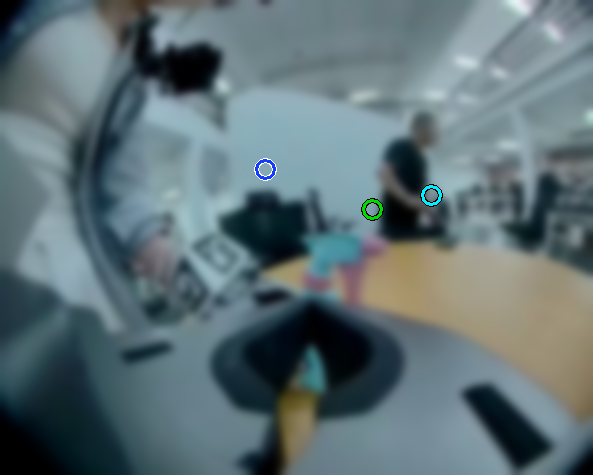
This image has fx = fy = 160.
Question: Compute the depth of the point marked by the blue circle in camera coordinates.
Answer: ~8.9 ft

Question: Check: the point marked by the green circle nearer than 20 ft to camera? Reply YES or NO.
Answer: YES

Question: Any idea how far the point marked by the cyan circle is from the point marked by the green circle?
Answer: ~4.4 ft

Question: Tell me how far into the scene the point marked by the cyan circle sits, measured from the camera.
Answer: ~7.8 ft

